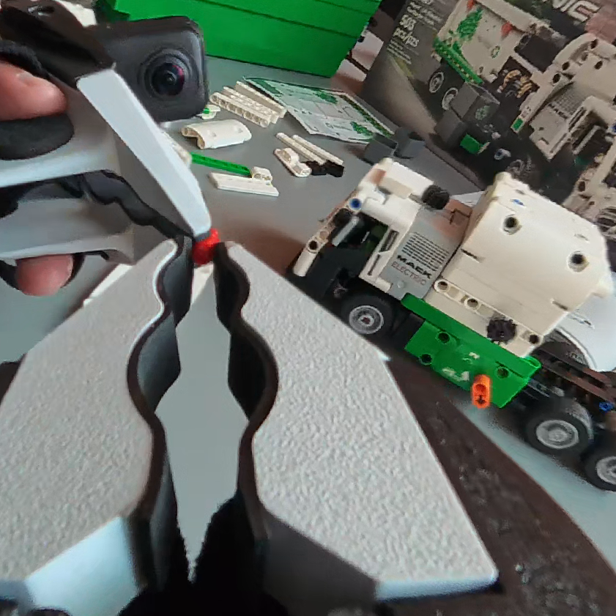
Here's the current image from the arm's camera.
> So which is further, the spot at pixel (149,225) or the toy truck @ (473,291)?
the toy truck @ (473,291)
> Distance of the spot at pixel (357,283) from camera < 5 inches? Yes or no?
no
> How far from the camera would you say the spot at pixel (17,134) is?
6.1 inches
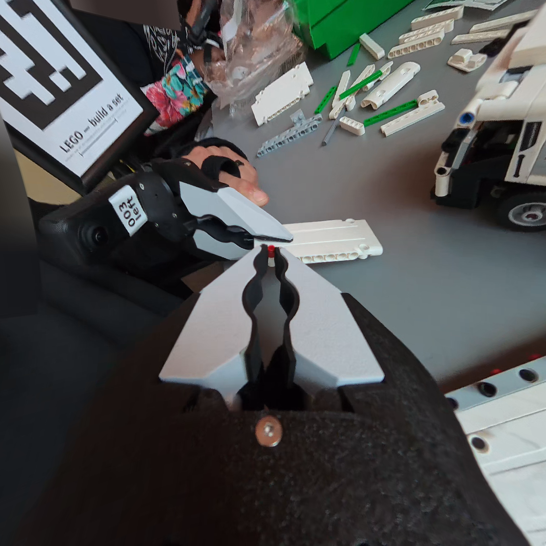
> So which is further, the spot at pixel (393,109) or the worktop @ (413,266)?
the spot at pixel (393,109)
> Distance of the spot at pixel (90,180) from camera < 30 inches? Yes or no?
yes
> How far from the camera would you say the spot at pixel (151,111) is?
18.7 inches
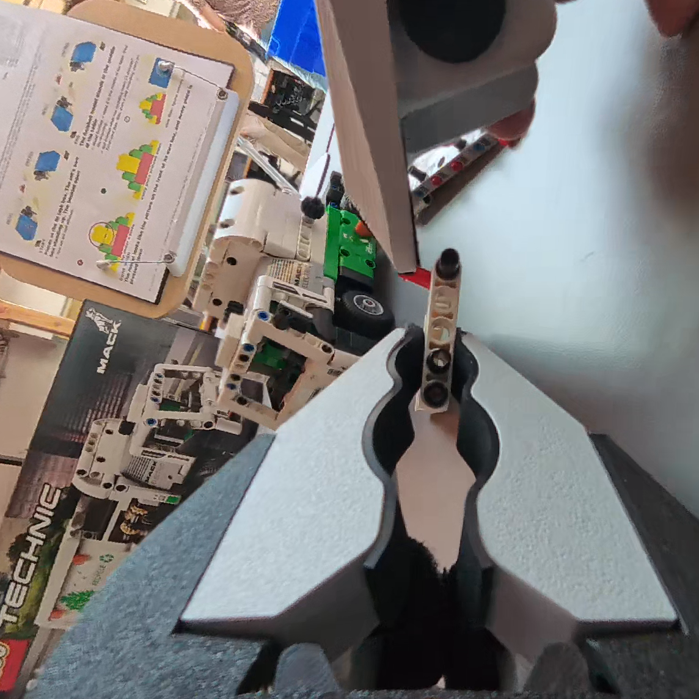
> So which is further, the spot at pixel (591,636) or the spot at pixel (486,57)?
the spot at pixel (486,57)
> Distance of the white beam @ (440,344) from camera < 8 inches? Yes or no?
yes
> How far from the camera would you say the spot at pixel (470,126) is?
5.9 inches
